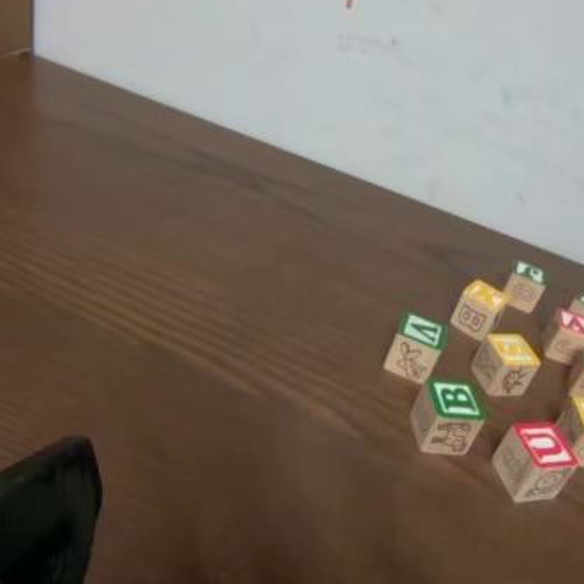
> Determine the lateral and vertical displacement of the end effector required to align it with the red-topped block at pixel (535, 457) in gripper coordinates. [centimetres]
Go 9.0cm right and 15.2cm down.
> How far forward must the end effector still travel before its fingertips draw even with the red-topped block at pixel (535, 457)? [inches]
Still 6.2in.
